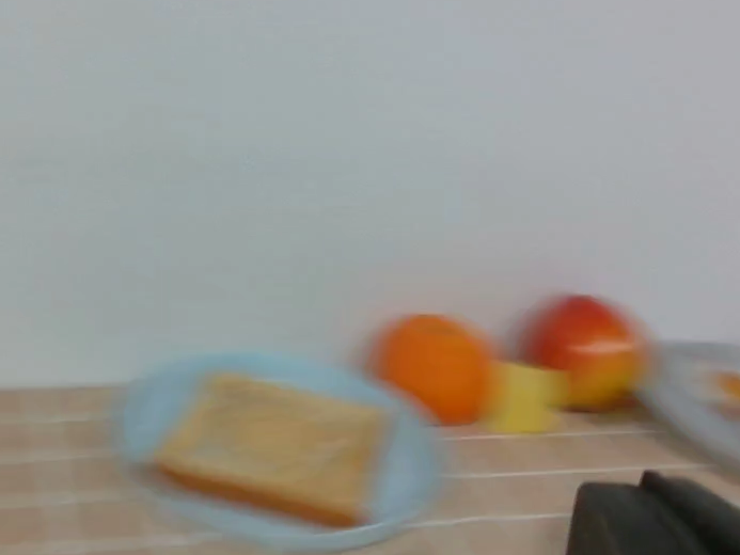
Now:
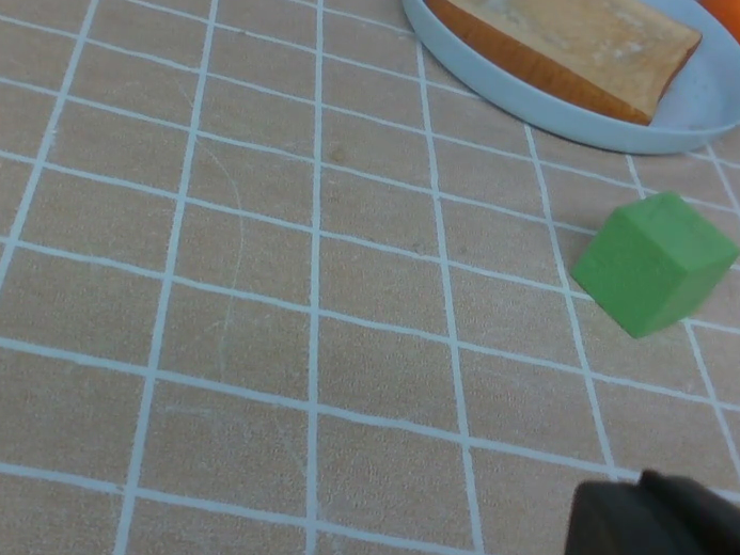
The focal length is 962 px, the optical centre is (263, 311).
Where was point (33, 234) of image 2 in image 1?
out of view
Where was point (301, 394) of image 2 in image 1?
out of view
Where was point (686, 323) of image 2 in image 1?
out of view
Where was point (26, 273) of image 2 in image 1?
out of view
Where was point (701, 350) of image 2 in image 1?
out of view
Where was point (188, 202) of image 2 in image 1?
out of view
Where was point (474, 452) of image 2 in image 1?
out of view
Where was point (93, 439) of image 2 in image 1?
out of view
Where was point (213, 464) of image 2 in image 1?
out of view
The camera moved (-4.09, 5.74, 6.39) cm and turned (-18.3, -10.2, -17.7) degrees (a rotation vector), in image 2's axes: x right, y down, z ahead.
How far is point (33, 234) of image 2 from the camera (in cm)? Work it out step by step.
In image 1: out of view, so can't triangulate
Depth ≈ 30.9 cm
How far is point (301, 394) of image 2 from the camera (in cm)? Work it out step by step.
In image 1: out of view, so can't triangulate
Depth ≈ 29.4 cm
